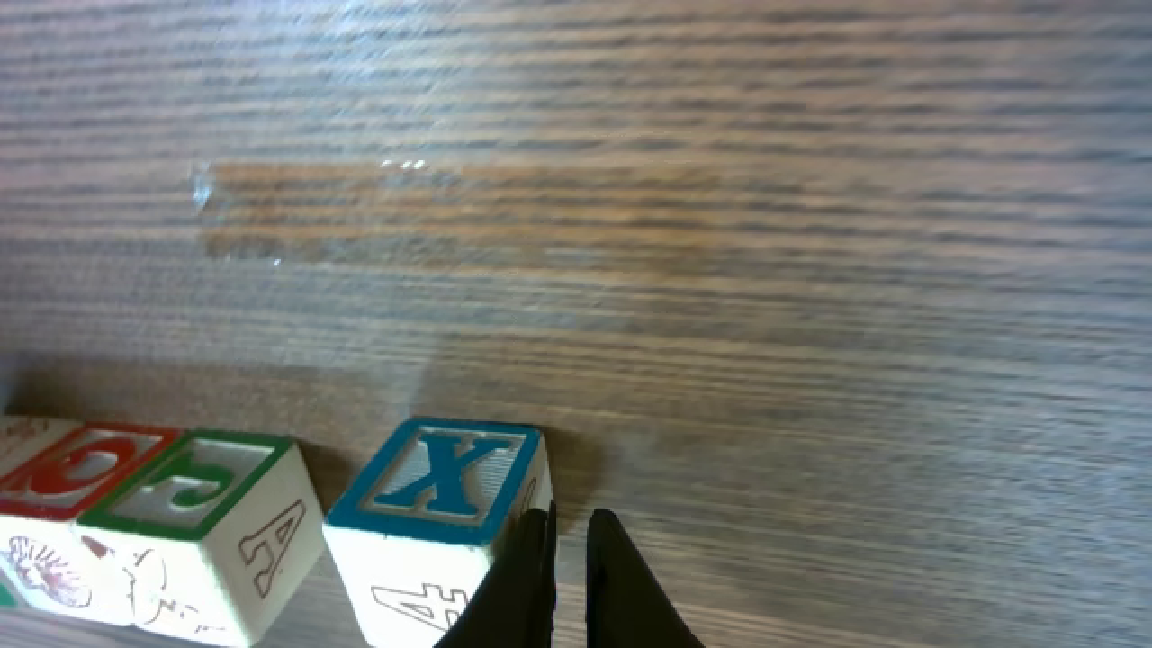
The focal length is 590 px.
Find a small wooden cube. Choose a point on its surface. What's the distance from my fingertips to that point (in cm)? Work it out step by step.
Where the fingertips would meet: pixel (569, 536), depth ≈ 9.5 cm
Small wooden cube: pixel (454, 477), depth ≈ 10.0 cm
Ahead = object depth - fingertip depth = 10.0 - 9.5 = 0.5 cm
Right of the fingertips ≈ -2.0 cm
Down from the fingertips ≈ -0.8 cm
Total distance = √(ahead² + right² + down²) = √(0.5² + (-2.0)² + (-0.8)²) = 2.2 cm
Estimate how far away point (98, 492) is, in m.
0.115
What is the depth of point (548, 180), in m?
0.088
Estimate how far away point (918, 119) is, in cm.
7.4
